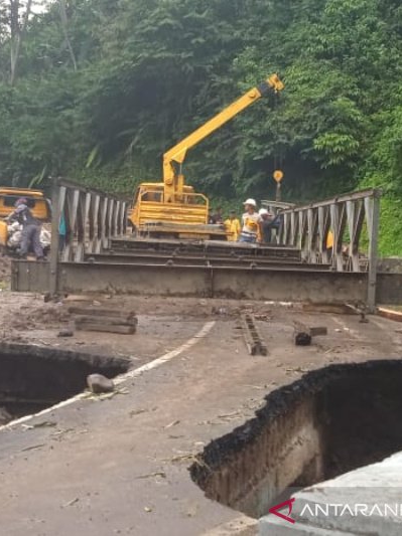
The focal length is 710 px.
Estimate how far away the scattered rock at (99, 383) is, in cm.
531.6
